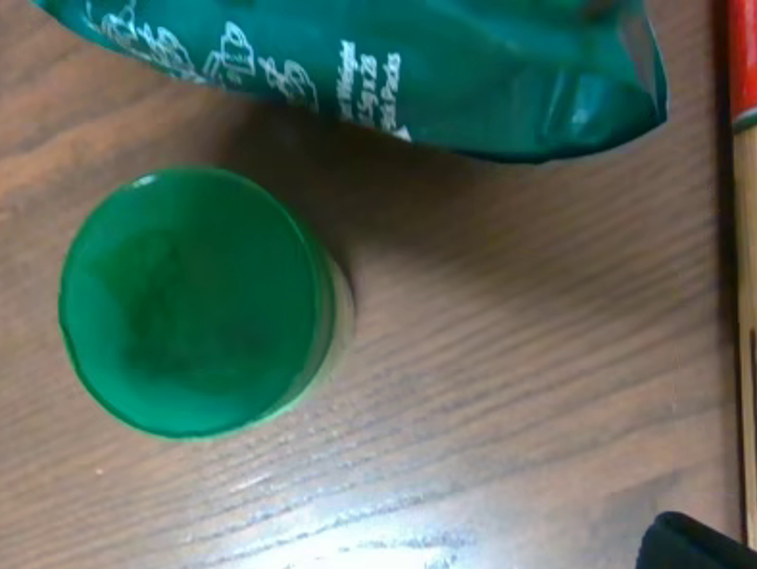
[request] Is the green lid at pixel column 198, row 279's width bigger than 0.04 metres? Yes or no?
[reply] Yes.
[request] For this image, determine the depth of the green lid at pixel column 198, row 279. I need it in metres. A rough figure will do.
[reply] Approximately 0.15 metres.
